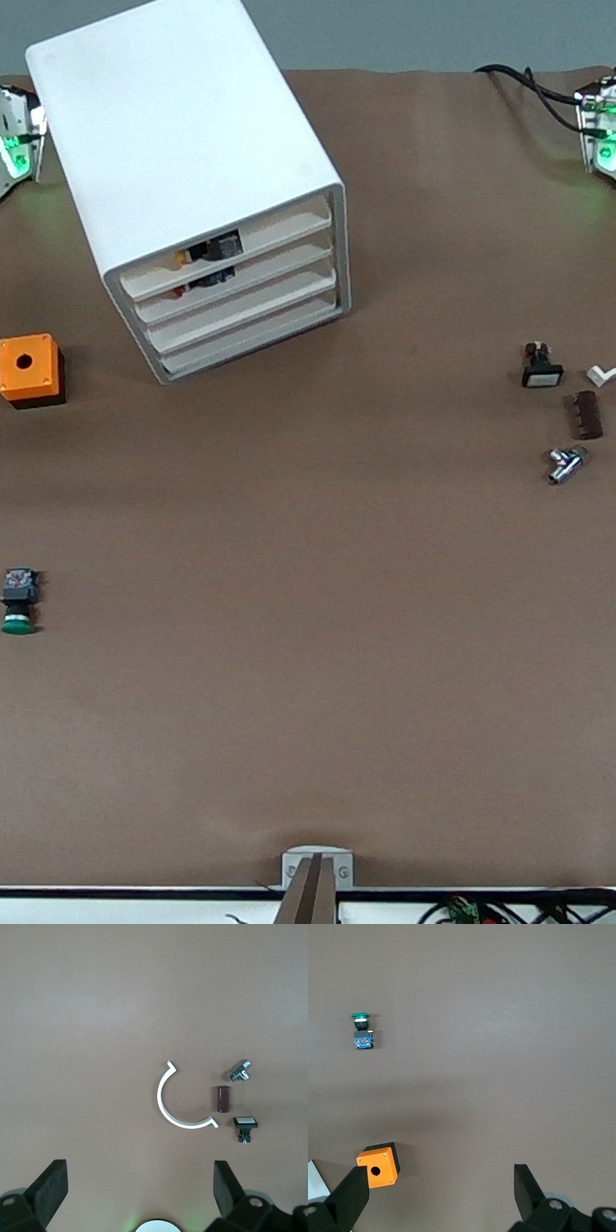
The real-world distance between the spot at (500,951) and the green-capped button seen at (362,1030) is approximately 358 mm.
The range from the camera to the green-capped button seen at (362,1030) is 557 mm.
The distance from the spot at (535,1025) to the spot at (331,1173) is 623 mm.
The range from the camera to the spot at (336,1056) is 580 mm.
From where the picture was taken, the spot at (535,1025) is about 580 mm away.
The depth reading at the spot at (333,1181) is 620 mm.
